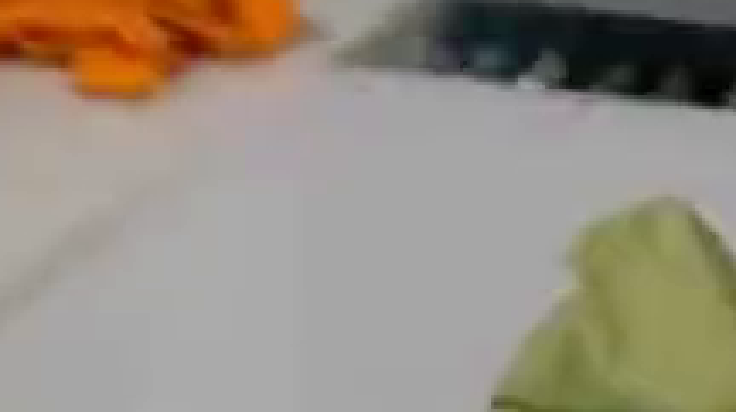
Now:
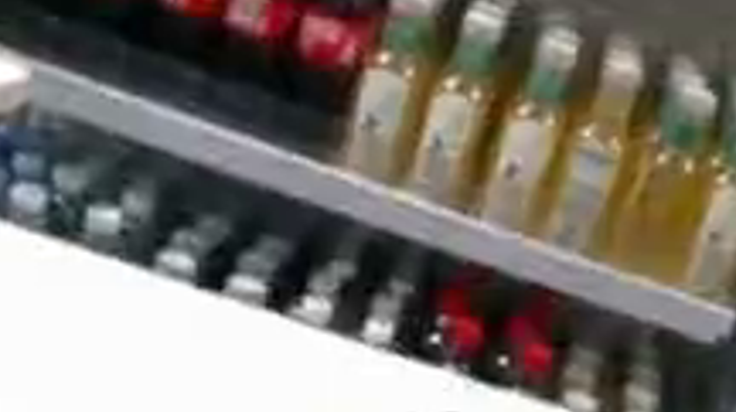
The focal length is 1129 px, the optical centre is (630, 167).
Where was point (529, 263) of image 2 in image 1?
out of view
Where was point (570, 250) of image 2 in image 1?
out of view
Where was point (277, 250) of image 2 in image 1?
[687, 79]
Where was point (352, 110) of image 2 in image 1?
out of view
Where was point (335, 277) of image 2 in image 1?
out of view
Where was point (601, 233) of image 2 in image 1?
out of view
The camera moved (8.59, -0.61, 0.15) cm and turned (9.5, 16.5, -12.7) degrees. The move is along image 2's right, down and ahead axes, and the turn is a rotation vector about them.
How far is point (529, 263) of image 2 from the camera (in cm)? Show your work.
Match in image 1: out of view, so can't triangulate
Depth ≈ 110.9 cm
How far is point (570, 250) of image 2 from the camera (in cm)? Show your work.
Match in image 1: out of view, so can't triangulate
Depth ≈ 112.6 cm
